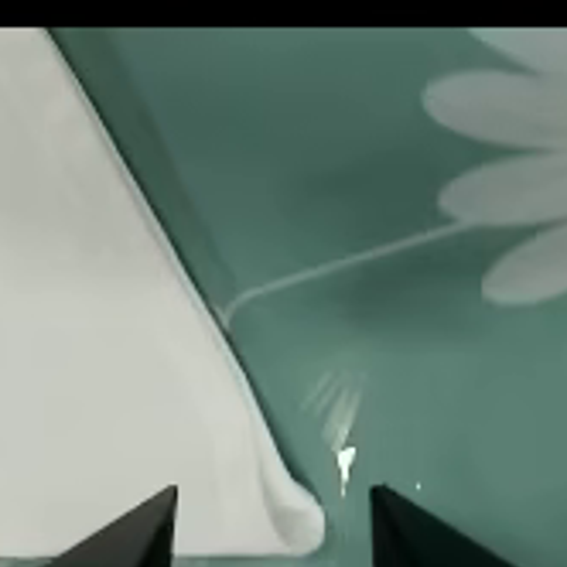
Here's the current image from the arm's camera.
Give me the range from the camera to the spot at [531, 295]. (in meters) It's about 0.177 m away.
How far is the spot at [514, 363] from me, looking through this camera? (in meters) The camera is 0.187 m from the spot at [514, 363].
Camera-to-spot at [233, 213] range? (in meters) Roughly 0.200 m.
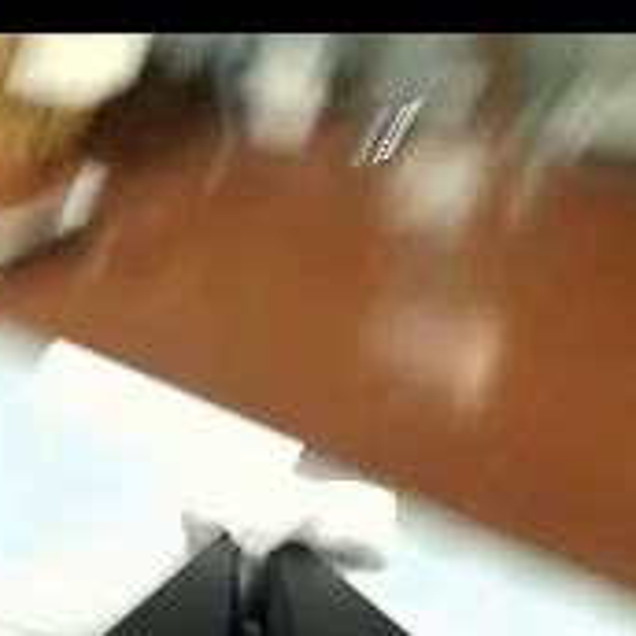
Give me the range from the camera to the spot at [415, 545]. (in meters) It's about 0.775 m away.
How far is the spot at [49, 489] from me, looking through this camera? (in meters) The camera is 0.837 m from the spot at [49, 489].
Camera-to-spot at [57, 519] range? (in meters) Roughly 0.807 m.
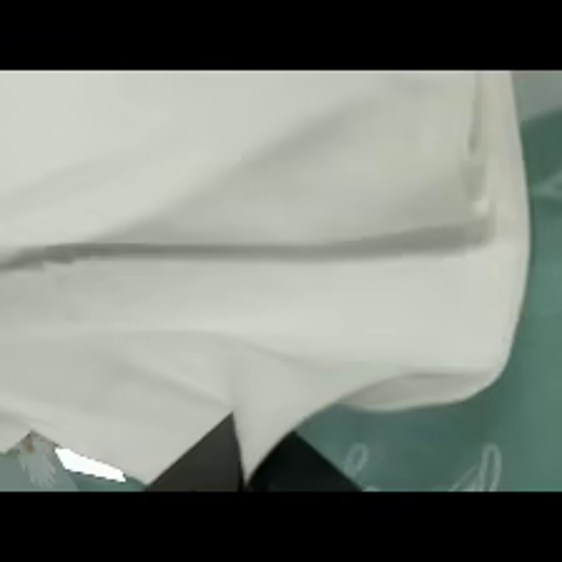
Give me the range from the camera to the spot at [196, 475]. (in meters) It's about 0.138 m away.
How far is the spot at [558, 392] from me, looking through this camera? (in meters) The camera is 0.205 m from the spot at [558, 392].
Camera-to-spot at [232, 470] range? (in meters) Roughly 0.145 m.
